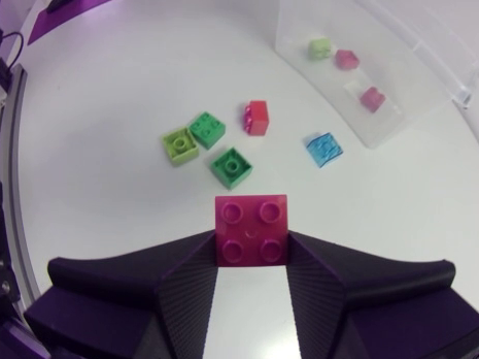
* **the magenta brick at (251, 224)_width:** 3.1 centimeters.
